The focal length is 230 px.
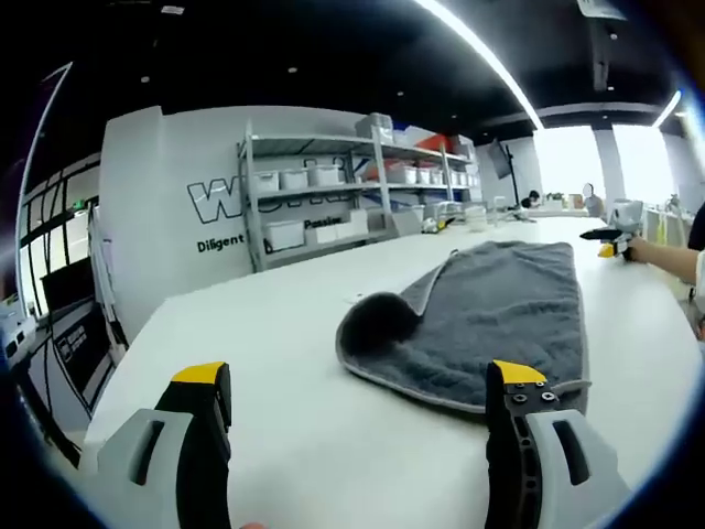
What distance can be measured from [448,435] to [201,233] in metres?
2.60

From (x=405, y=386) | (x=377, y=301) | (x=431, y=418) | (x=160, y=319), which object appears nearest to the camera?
(x=431, y=418)

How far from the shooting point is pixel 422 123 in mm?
3801

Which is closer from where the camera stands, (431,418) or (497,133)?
(431,418)

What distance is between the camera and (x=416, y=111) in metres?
3.27

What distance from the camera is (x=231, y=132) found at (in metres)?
2.10

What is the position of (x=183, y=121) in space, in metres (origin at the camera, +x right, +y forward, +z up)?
(-1.944, 1.708, 1.586)

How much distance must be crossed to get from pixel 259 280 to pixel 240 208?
191.7cm

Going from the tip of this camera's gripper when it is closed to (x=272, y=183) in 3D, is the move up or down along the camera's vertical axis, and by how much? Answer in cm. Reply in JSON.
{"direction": "up", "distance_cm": 81.4}

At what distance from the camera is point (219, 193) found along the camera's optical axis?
6.981 feet

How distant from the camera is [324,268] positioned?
76.9cm

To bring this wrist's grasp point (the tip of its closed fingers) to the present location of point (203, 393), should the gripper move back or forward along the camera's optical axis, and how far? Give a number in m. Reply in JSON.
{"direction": "back", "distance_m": 0.056}

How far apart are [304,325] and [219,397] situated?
0.877ft

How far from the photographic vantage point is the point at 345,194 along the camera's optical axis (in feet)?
10.03

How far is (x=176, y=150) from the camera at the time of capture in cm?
173.1

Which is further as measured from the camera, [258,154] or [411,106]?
[411,106]

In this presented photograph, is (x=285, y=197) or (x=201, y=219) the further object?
(x=285, y=197)

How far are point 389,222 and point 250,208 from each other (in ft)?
5.12

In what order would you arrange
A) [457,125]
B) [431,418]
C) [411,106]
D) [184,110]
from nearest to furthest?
1. [431,418]
2. [184,110]
3. [411,106]
4. [457,125]

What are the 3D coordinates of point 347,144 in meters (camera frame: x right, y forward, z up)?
(-0.112, 2.549, 1.415)

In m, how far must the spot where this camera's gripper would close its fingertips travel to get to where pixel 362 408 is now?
0.07

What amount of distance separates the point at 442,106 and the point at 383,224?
241.4 cm

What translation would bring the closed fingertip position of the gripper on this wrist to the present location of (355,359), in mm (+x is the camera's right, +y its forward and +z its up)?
(1, 94, -45)

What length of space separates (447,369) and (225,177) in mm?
2680

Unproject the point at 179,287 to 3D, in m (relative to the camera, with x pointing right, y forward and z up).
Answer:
(-1.851, 1.913, -0.247)

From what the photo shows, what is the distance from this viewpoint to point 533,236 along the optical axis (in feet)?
2.47

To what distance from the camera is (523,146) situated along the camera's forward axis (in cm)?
438.8
